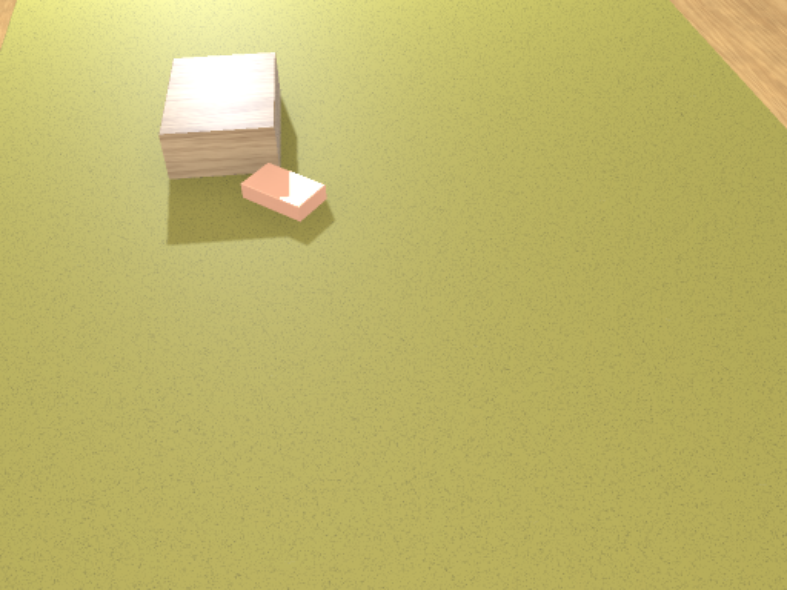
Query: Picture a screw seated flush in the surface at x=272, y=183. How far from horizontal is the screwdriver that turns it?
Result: 90°
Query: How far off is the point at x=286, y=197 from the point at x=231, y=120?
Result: 3.9 inches
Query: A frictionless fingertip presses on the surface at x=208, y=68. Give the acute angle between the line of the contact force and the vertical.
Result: 0°
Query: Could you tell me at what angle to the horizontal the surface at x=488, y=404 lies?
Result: 0°
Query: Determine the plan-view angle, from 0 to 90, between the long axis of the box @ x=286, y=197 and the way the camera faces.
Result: 55°
